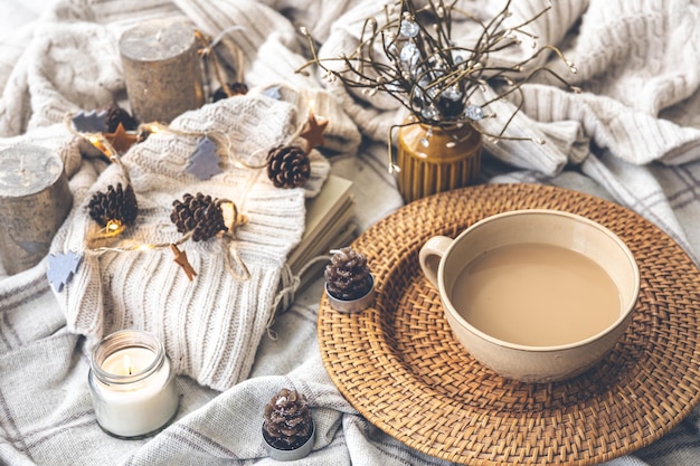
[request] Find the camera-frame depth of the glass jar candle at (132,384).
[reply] 103.2 centimeters
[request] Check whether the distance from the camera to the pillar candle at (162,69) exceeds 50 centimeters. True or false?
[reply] True
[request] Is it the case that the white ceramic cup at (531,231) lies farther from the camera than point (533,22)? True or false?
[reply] False
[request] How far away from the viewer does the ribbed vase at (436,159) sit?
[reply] 114.7 centimeters
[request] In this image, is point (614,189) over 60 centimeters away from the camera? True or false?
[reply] True
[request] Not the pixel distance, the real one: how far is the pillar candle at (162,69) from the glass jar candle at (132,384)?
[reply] 29.9 centimeters
